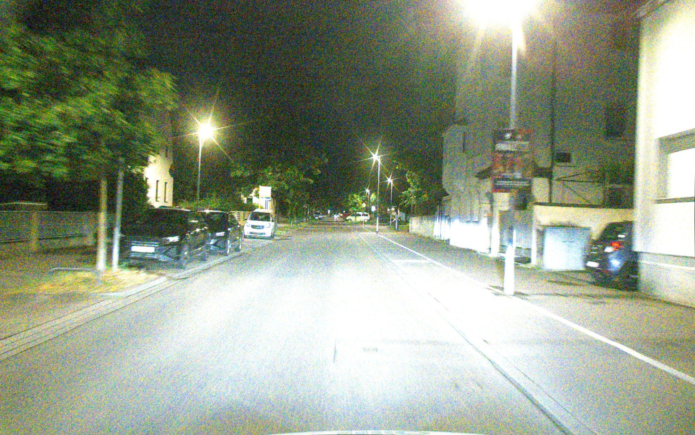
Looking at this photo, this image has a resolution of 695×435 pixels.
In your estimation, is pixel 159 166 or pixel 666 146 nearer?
pixel 666 146

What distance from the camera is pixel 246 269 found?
15863 millimetres

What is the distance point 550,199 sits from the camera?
2182cm

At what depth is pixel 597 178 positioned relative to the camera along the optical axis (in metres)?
19.2

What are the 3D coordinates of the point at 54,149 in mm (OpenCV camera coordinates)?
(-5482, -1125, 10738)

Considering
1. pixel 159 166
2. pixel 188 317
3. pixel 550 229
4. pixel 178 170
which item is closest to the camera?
pixel 188 317

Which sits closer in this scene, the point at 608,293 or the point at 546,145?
the point at 608,293

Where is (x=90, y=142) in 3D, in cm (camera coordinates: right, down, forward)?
(-499, -129, 1110)

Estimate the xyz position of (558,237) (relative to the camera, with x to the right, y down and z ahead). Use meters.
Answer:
(6.08, 0.68, 17.34)

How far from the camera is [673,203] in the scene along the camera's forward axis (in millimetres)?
10596

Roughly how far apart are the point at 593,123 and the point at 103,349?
20103 millimetres

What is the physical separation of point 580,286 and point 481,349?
683 cm

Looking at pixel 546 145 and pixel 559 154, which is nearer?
pixel 546 145

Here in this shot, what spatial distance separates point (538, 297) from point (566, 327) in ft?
9.24

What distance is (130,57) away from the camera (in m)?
12.2

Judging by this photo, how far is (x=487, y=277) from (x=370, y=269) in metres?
3.59

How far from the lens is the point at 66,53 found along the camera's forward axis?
1098cm

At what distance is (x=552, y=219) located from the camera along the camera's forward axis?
1824 centimetres

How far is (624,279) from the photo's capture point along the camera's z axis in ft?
42.1

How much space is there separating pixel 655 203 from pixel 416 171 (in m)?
33.0

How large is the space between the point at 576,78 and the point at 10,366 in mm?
20992

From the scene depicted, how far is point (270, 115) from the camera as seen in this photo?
43.2 meters

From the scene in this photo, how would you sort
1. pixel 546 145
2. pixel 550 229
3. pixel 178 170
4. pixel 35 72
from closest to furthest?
pixel 35 72
pixel 550 229
pixel 546 145
pixel 178 170
